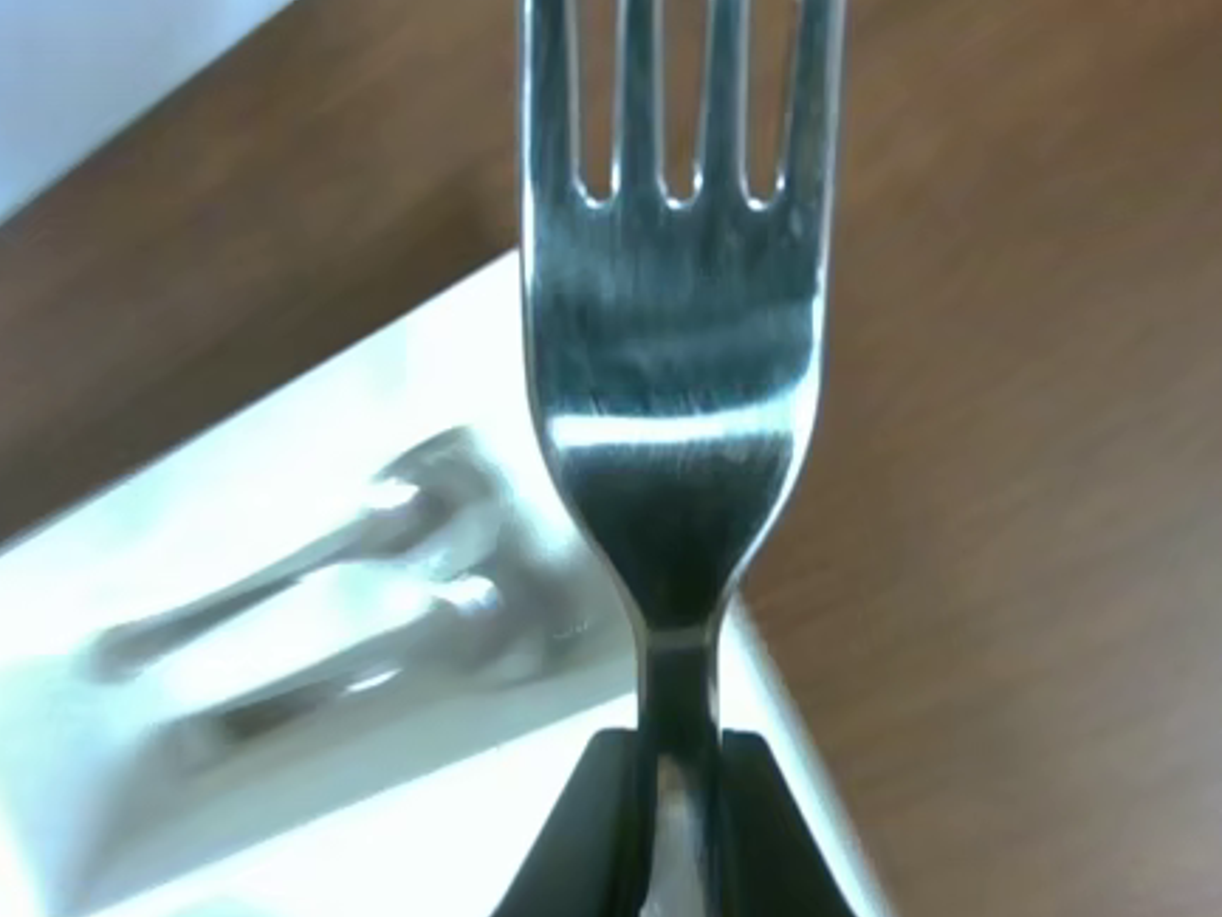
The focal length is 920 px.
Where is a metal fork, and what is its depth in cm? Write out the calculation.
Location: (673, 283)
Endpoints: (540, 427), (808, 438)
Size in pixels = √((808 − 540)² + (438 − 427)²) = 268 px
Physical size ≈ 2.5 cm
Distance from the camera = focal length × physical size ÷ size in pixels = 920 × 2.5 ÷ 268 = 8.6 cm
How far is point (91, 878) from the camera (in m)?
0.306
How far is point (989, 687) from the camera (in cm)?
26.3
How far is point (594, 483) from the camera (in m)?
0.087
